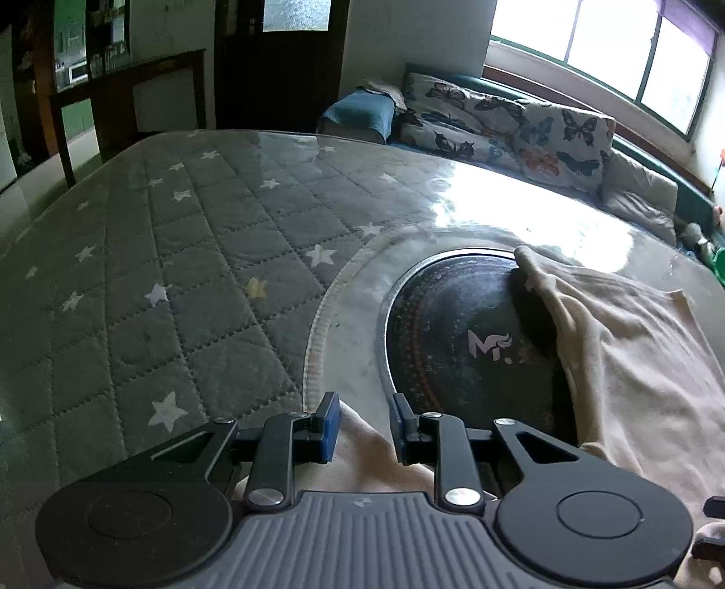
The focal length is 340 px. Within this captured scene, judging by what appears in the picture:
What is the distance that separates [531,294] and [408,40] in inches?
72.59

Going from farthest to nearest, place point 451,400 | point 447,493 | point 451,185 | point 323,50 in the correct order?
point 323,50 → point 451,185 → point 451,400 → point 447,493

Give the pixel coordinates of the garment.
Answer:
[635,363]

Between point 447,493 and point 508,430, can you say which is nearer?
point 447,493

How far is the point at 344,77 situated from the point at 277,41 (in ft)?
2.016

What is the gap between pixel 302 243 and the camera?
0.930 ft

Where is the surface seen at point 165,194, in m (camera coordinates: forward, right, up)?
(0.325, -0.231, 0.145)

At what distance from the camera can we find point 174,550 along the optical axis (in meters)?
0.041

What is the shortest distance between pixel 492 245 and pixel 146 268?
0.329 meters

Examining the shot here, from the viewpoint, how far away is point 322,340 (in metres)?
0.219

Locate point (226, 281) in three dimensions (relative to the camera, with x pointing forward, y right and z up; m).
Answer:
(0.243, -0.106, 0.029)

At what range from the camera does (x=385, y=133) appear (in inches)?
45.01

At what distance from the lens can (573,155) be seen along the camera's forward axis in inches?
53.00

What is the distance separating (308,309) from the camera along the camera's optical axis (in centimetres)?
23.5

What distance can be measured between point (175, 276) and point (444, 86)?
5.502 ft

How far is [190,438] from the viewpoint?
8.4cm

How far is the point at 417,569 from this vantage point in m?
0.042

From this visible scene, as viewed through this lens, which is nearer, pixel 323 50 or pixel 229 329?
pixel 229 329
